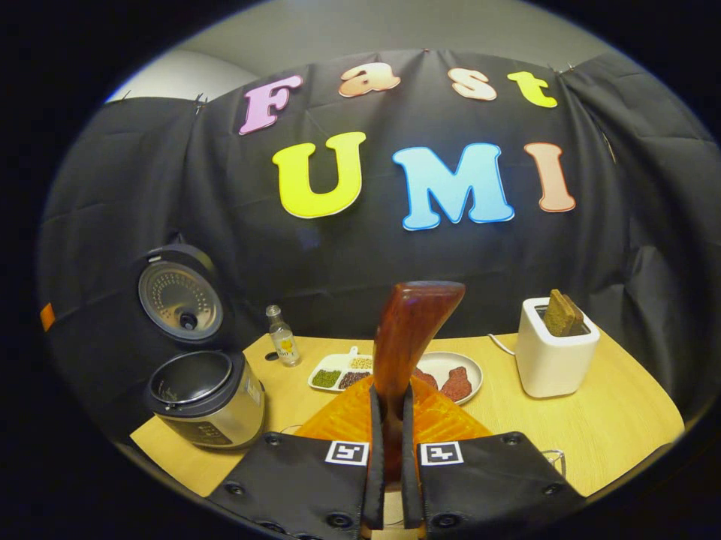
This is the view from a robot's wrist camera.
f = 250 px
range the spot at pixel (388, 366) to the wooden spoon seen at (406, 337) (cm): 1.9
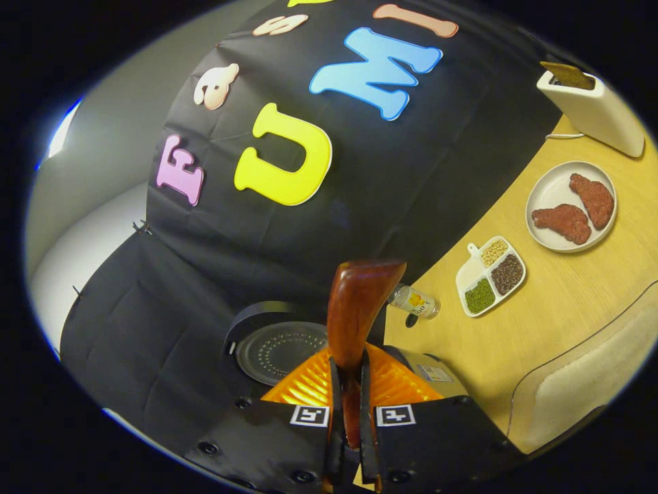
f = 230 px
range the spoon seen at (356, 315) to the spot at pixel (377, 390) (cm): 4.4
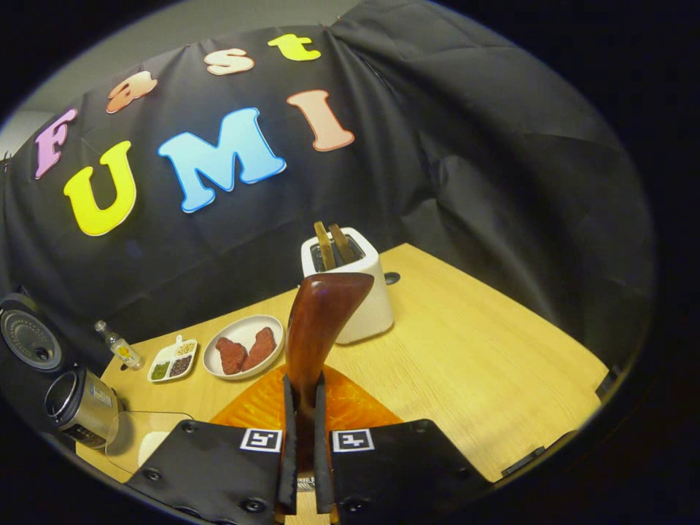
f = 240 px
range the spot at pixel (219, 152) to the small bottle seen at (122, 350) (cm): 76.0
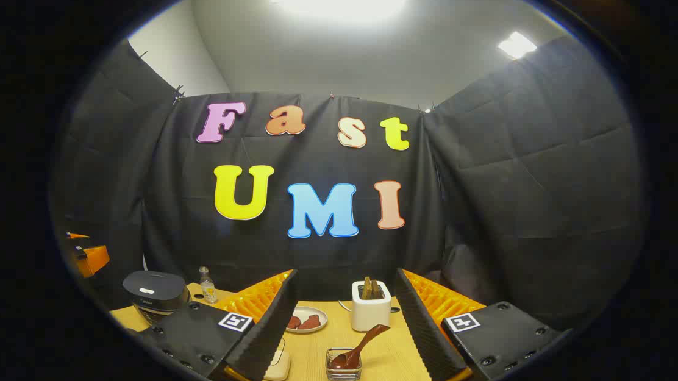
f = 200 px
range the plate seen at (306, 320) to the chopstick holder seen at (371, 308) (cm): 26.1
